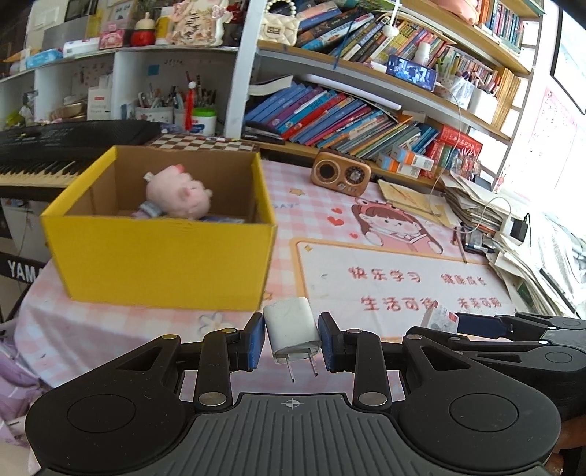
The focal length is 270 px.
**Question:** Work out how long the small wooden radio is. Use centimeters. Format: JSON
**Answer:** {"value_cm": 13.7}

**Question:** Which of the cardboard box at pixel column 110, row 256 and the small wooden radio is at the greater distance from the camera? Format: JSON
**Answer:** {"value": "small wooden radio"}

